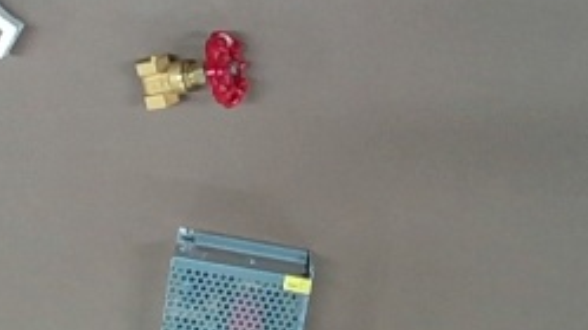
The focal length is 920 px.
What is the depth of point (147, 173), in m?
0.669
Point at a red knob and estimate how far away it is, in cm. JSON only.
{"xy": [227, 64], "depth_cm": 61.0}
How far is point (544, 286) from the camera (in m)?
0.660
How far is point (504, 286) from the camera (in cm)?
66.2
